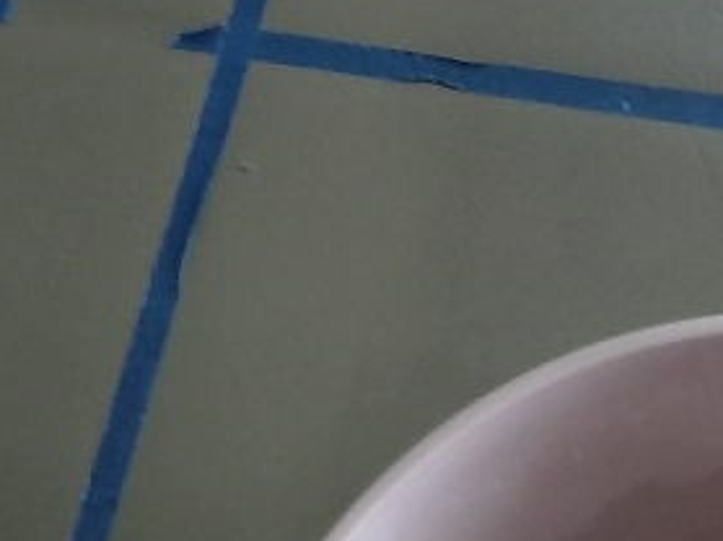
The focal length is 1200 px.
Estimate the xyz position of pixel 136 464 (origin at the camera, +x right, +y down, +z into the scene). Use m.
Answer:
(-0.058, 0.051, 0.323)

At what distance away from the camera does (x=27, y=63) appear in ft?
1.199

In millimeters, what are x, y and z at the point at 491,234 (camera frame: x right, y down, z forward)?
(35, -10, 321)

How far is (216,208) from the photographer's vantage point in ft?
1.115

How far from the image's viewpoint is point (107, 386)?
0.331 m

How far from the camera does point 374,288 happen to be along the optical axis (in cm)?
32.4

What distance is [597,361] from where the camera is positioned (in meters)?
0.209

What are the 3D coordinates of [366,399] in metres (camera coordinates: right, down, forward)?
(0.002, 0.034, 0.315)

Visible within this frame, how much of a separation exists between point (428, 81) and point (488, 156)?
0.029 metres

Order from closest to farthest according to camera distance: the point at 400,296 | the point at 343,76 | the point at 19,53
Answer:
the point at 400,296, the point at 343,76, the point at 19,53

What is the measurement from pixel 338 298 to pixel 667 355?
130 mm

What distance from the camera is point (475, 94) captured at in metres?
0.334

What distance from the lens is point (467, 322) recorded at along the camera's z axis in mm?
316

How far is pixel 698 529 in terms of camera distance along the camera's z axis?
0.259 metres

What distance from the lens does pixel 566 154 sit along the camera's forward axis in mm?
323

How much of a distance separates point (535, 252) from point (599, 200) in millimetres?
23

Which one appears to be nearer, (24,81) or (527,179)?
(527,179)

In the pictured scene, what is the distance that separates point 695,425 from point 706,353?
0.025m

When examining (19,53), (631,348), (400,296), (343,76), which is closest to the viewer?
(631,348)

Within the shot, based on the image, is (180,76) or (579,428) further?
(180,76)

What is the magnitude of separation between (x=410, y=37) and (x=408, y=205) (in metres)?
0.051

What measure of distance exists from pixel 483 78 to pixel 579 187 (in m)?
0.043

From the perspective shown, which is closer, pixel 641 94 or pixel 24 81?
pixel 641 94
